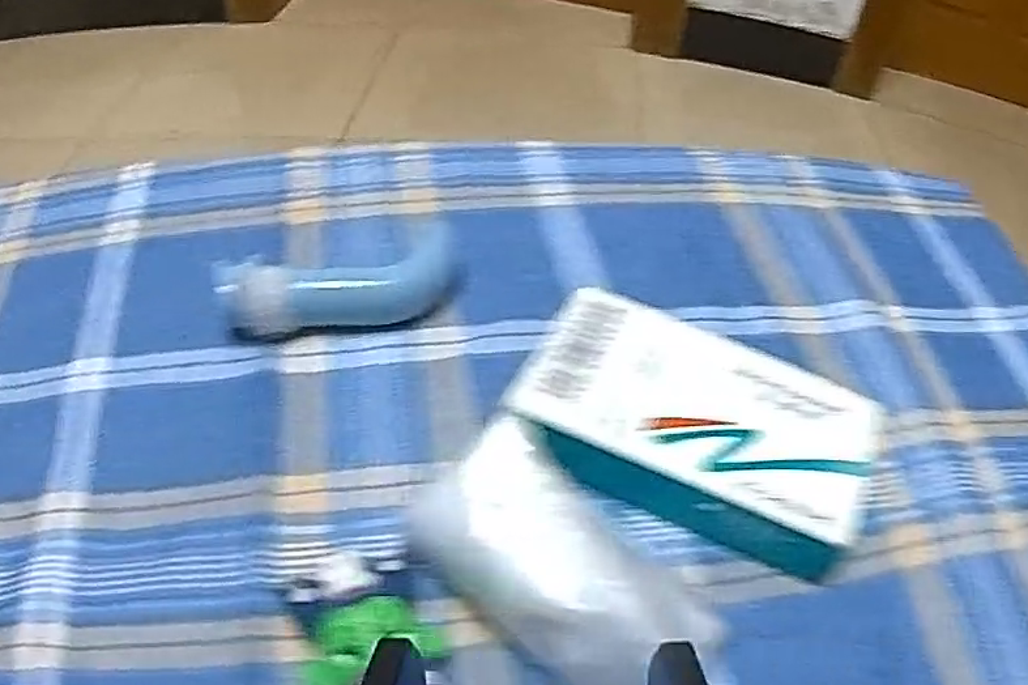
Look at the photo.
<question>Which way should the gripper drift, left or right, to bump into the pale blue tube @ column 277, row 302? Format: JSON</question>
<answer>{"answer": "left"}</answer>
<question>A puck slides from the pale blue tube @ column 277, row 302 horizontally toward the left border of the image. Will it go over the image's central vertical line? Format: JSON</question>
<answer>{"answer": "no"}</answer>
